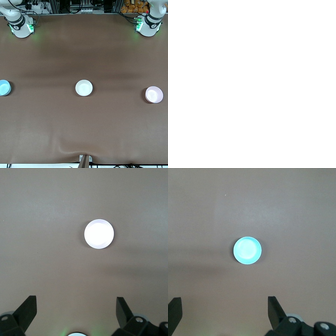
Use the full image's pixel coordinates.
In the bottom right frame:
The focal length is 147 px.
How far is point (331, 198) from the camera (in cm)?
64.4
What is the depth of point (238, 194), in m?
0.641
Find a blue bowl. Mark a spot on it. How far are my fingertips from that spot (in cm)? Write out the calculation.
Where the fingertips would meet: pixel (225, 299), depth ≈ 16.4 cm
Blue bowl: pixel (247, 250), depth ≈ 66.4 cm
Ahead = object depth - fingertip depth = 66.4 - 16.4 = 50.0 cm
Right of the fingertips ≈ 7.1 cm
Down from the fingertips ≈ -4.1 cm
Straight-line distance = √(ahead² + right² + down²) = √(50.0² + 7.1² + (-4.1)²) = 50.7 cm
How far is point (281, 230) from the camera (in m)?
0.661
